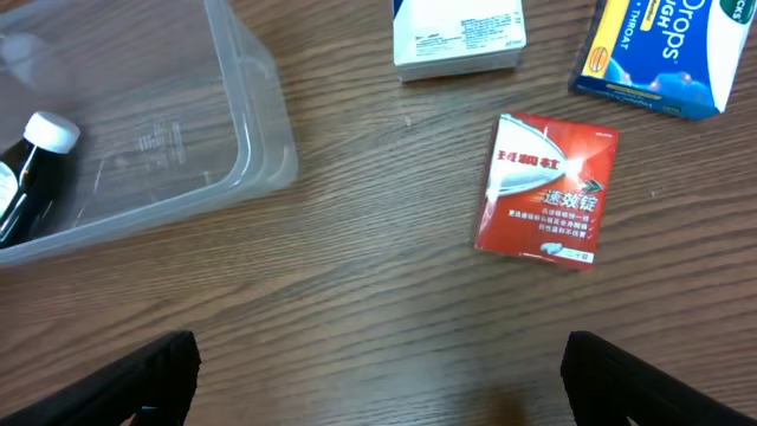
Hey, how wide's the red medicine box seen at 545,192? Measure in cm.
~6.9 centimeters.
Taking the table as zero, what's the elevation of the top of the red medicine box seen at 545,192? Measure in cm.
~3.0 centimeters.
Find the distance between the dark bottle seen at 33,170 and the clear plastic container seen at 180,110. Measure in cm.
~12.1 centimeters.
